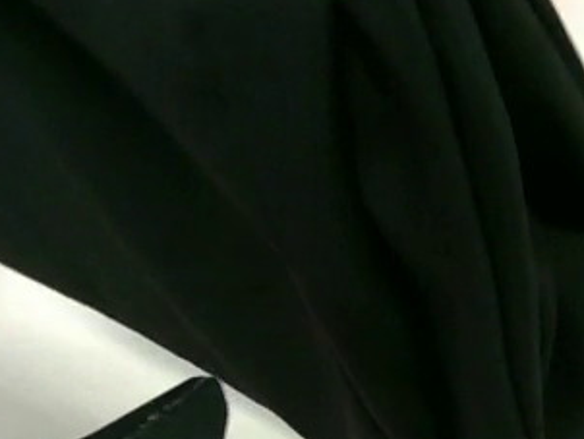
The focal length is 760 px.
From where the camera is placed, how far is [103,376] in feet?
1.666

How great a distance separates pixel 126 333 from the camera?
51.8 centimetres

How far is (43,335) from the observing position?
0.542 meters

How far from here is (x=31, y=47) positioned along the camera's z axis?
0.590ft

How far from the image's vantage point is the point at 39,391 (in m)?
0.520

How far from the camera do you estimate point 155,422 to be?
4.62 inches
